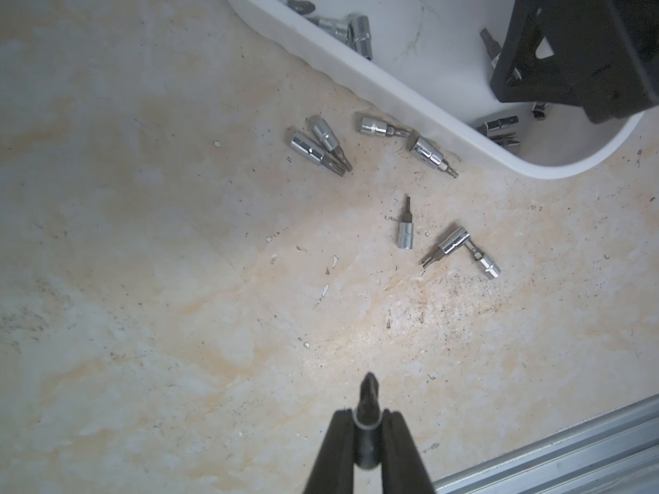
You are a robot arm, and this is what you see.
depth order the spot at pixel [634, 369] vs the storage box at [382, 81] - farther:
The spot at pixel [634, 369].
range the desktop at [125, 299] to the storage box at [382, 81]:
210 mm.
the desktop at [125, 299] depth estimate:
205 mm.
